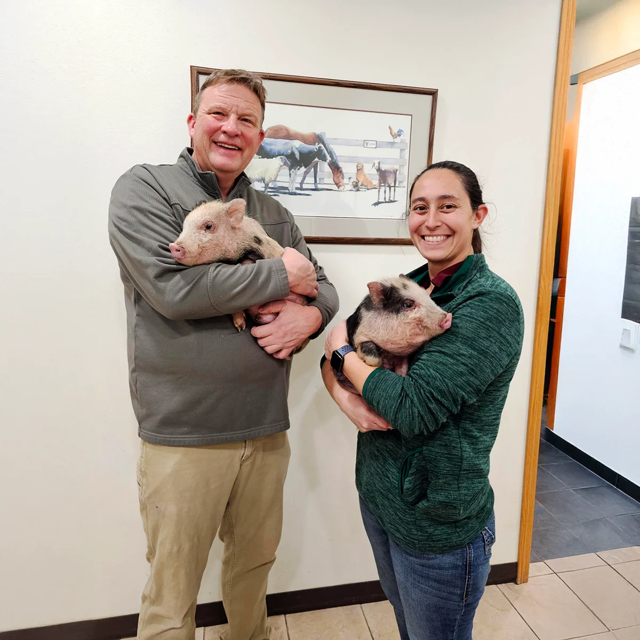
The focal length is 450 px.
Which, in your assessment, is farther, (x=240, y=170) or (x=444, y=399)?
(x=240, y=170)

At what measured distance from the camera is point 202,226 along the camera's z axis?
135 cm

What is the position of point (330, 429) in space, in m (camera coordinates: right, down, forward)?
(0.06, 0.55, 2.29)

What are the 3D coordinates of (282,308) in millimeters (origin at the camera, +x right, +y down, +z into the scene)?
(-124, -38, 1499)

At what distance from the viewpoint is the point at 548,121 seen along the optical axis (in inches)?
88.1

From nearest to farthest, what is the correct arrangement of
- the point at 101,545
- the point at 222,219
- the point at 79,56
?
the point at 222,219
the point at 79,56
the point at 101,545

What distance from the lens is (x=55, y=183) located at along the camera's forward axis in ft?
6.08

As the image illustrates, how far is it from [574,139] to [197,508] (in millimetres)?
4097

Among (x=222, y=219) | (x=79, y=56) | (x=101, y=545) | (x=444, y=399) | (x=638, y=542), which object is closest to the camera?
(x=444, y=399)

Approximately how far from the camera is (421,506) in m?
1.25

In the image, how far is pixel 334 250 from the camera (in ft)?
7.07

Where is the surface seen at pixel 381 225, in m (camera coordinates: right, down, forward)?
(0.29, -0.45, 2.17)

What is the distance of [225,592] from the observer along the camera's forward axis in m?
1.91

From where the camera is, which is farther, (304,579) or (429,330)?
(304,579)

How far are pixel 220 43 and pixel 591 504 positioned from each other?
3.72 meters

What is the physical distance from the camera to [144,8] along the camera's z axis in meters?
1.80

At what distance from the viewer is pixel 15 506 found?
2027 millimetres

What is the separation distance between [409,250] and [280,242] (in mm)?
779

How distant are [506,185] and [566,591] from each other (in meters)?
2.20

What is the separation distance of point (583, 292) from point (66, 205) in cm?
375

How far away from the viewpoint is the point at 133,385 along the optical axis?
5.07 feet

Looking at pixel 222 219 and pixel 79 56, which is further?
pixel 79 56

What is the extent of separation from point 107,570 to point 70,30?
2344 mm
